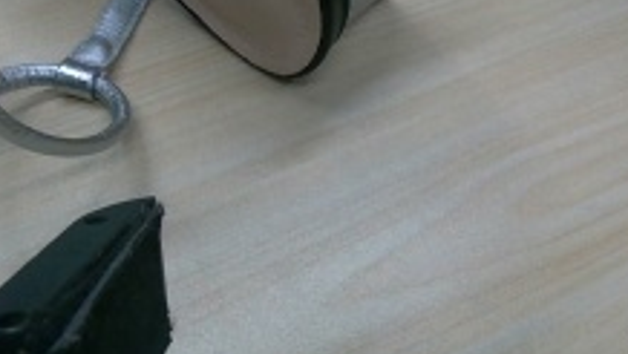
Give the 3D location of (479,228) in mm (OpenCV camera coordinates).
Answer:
(41, 13, 151)

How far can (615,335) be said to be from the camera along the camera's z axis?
135mm

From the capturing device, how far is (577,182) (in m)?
0.160

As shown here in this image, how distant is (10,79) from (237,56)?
0.199ft

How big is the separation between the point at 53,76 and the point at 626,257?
0.154 meters

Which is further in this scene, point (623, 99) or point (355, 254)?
point (623, 99)

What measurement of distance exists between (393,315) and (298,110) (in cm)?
6.4

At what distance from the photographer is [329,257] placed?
0.145 metres

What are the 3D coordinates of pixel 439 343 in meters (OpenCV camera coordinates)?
(0.027, 0.036, 0.133)

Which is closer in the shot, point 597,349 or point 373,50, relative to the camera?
point 597,349

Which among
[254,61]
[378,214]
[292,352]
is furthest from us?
[254,61]

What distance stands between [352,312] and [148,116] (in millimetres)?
77

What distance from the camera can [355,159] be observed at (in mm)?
162

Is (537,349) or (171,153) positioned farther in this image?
(171,153)

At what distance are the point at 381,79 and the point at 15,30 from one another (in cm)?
10.7

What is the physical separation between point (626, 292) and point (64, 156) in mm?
140

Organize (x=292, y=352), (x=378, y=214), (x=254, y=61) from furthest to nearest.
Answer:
1. (x=254, y=61)
2. (x=378, y=214)
3. (x=292, y=352)

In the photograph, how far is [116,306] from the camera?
0.077m

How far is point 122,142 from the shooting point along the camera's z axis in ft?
0.536

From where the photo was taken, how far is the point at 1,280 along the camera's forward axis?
0.457ft

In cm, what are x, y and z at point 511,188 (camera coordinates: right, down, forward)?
(5.1, 0.3, 15.8)

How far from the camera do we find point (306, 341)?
132 millimetres

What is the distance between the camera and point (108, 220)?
8.6 centimetres
